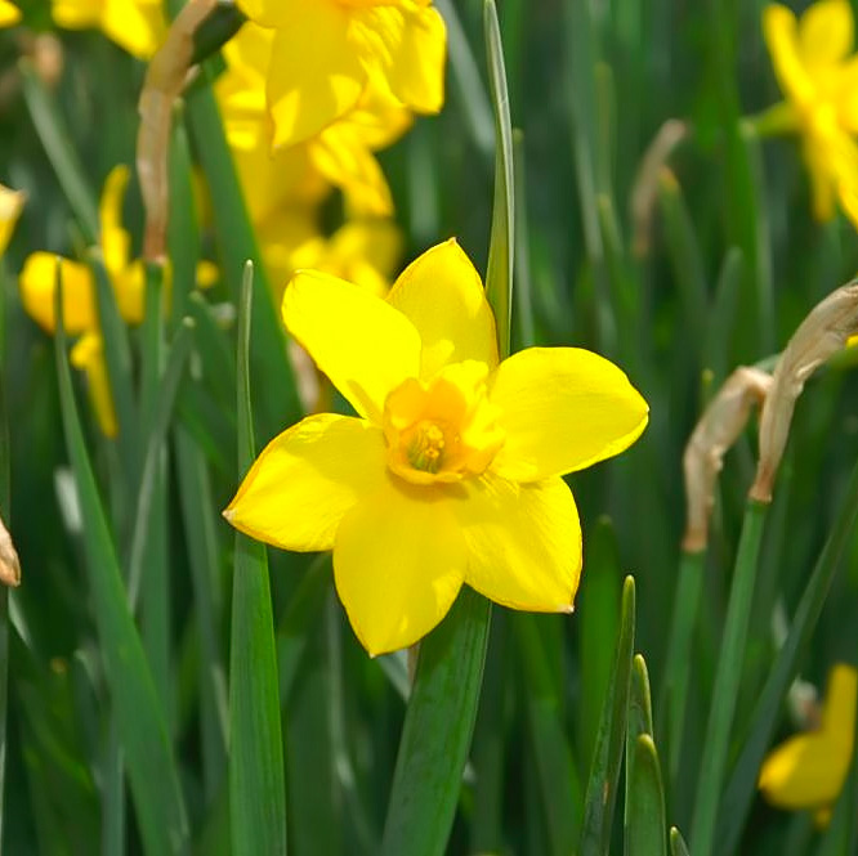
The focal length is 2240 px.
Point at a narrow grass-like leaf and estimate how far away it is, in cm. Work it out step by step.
Location: (121, 651)
Edges: (59, 281), (168, 852)
Apparent size = √((168 − 59)² + (852 − 281)²) = 581 px
True size ≈ 10.6 cm
Distance = focal length × true size ÷ apparent size = 2240 × 10.6 ÷ 581 = 40.9 cm
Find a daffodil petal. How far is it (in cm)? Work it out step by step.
Location: (397, 567)
Edges: (385, 651), (407, 487)
Apparent size = √((407 − 385)² + (651 − 487)²) = 165 px
True size ≈ 2.7 cm
Distance = focal length × true size ÷ apparent size = 2240 × 2.7 ÷ 165 = 36.7 cm
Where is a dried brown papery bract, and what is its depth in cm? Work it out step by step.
Location: (715, 447)
Edges: (683, 548), (746, 367)
Apparent size = √((746 − 683)² + (548 − 367)²) = 192 px
True size ≈ 3.5 cm
Distance = focal length × true size ÷ apparent size = 2240 × 3.5 ÷ 192 = 40.8 cm
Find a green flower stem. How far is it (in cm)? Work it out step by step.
Location: (682, 653)
Edges: (671, 784), (692, 552)
Apparent size = √((692 − 671)² + (784 − 552)²) = 233 px
True size ≈ 4.5 cm
Distance = focal length × true size ÷ apparent size = 2240 × 4.5 ÷ 233 = 43.3 cm
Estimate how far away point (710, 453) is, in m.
0.413
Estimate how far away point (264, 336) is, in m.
0.444
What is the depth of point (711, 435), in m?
0.412
